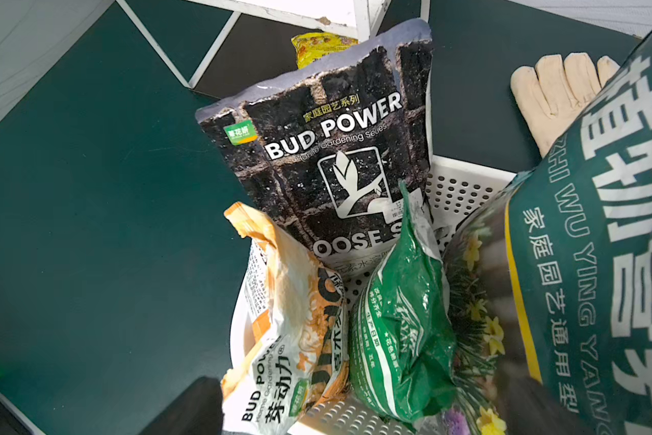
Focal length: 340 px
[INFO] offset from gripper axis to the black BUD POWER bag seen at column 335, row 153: Left 2 cm and up 0 cm.
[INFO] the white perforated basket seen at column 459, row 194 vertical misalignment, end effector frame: Down 6 cm.
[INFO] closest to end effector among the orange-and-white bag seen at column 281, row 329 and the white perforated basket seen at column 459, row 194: The orange-and-white bag.
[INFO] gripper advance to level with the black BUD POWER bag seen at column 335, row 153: 20 cm.
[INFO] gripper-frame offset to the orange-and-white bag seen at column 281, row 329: Left 5 cm, down 6 cm and forward 9 cm.
